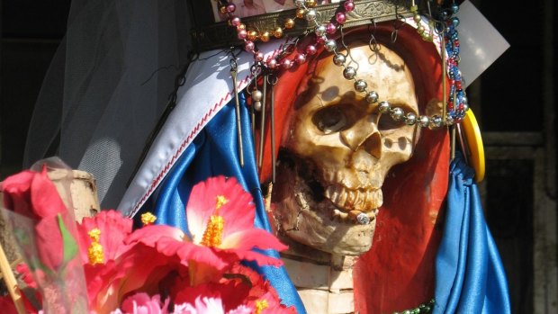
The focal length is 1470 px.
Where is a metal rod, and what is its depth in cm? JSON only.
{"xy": [273, 130], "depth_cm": 108.2}
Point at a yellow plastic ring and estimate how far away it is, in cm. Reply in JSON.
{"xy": [474, 145], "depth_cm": 118.0}
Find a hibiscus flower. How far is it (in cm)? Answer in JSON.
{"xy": [214, 231], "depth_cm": 83.4}
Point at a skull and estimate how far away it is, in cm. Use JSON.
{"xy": [344, 152], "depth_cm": 109.4}
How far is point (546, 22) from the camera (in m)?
1.518
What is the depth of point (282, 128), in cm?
109.7
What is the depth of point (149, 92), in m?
1.159
